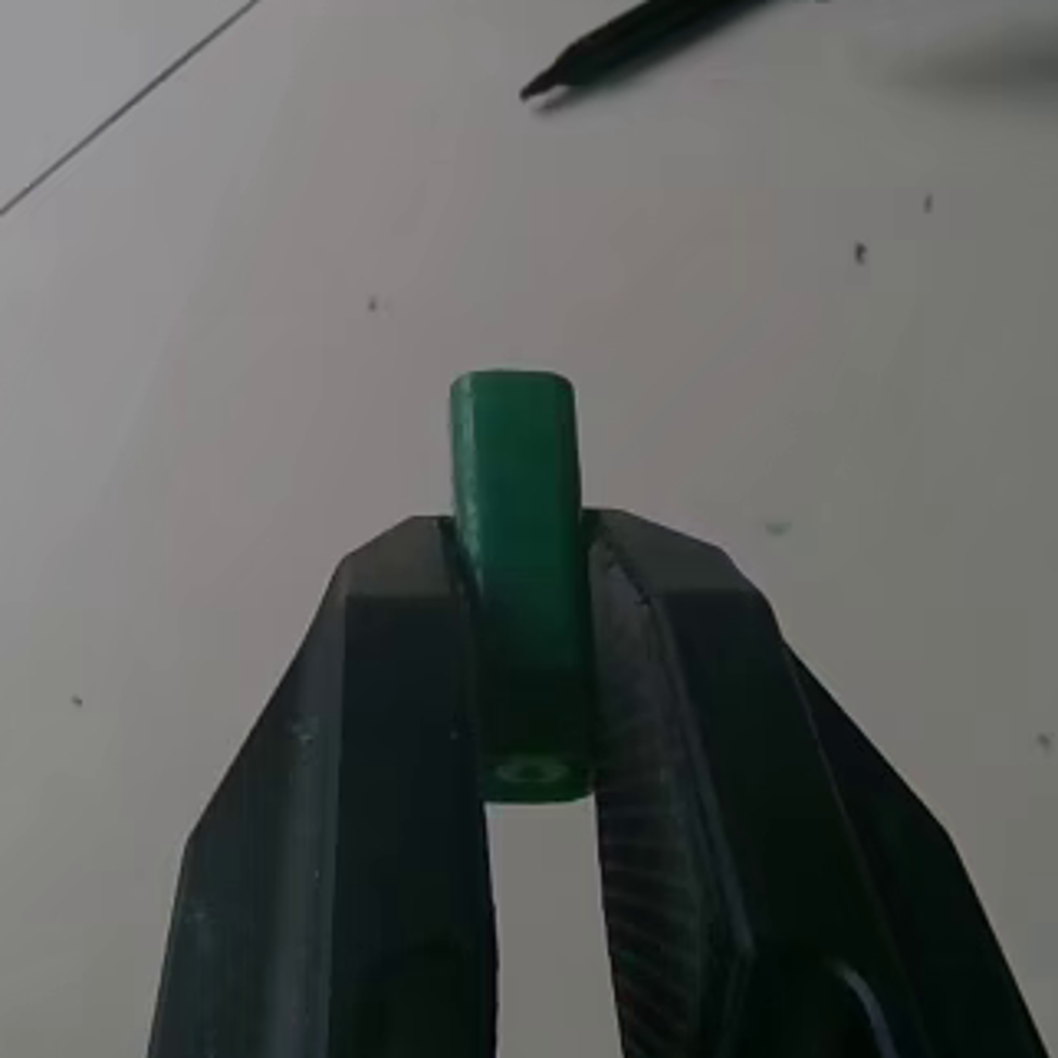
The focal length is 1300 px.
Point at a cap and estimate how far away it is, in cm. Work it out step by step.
Position in the image: (520, 550)
Opposite edges: (508, 373), (540, 802)
Size in pixels = √((540 − 508)² + (802 − 373)²) = 430 px
Physical size ≈ 3.2 cm
Depth = focal length × physical size / size in pixels = 1300 × 3.2 / 430 = 9.7 cm
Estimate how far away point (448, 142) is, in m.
0.278
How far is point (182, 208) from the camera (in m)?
0.272
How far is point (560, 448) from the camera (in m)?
0.096
